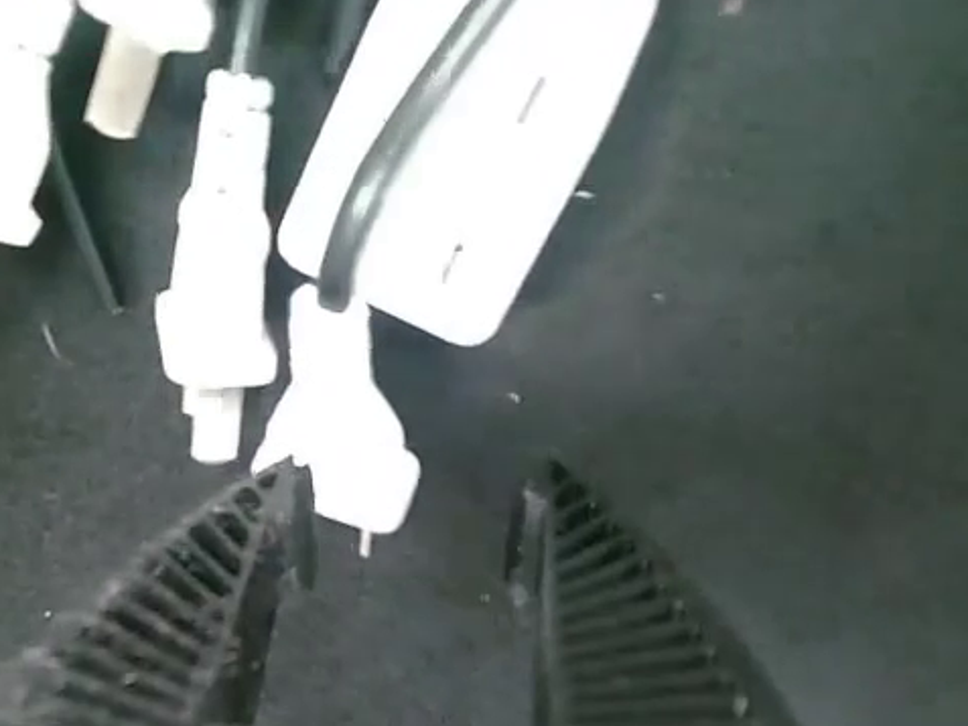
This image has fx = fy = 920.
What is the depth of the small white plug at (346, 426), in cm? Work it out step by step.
True size ≈ 2.8 cm
Endpoints: (325, 516), (370, 328)
Size in pixels = √((370 − 325)² + (516 − 328)²) = 193 px
Depth = focal length × true size / size in pixels = 920 × 2.8 / 193 = 13.3 cm
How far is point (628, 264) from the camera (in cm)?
13.7
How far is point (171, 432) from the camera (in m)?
0.150
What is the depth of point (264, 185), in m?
0.133
